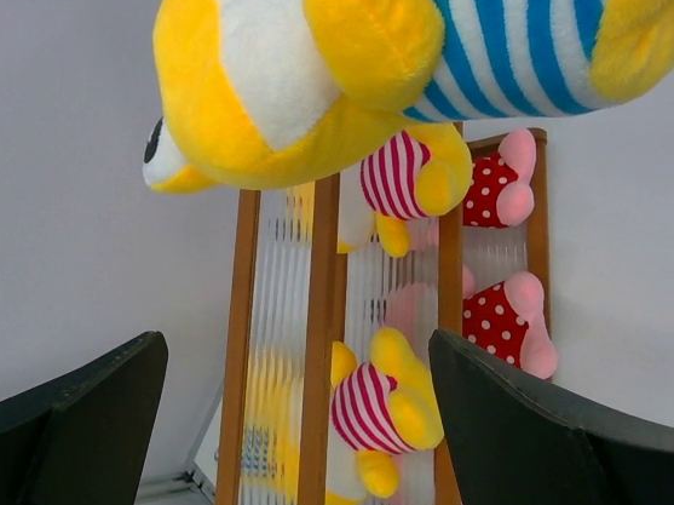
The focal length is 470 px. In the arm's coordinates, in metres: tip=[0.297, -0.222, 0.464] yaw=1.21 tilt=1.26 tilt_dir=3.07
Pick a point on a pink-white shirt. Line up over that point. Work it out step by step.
Pink-white shirt: at (378, 414)
Where the gripper would land: (595, 392)
Gap right in the image ≈ -0.111 m
Gap up in the image ≈ -0.020 m
Image right, in the arm's axes = (cos(yaw), sin(yaw)) = (cos(1.21), sin(1.21)) = (0.353, 0.936)
Image up, in the arm's axes = (-sin(yaw), cos(yaw)) = (-0.936, 0.353)
Move = gap right × image right + gap up × image up = -0.111 × (0.353, 0.936) + (-0.020) × (-0.936, 0.353) = (-0.020, -0.111) m
Goal = tip + move = (0.297, -0.222) + (-0.020, -0.111) = (0.277, -0.333) m
Distance to move = √((-0.020)² + (-0.111)²) = 0.113 m
Lined up to begin with (within 0.02 m)? 0.113 ≥ 0.02, so no
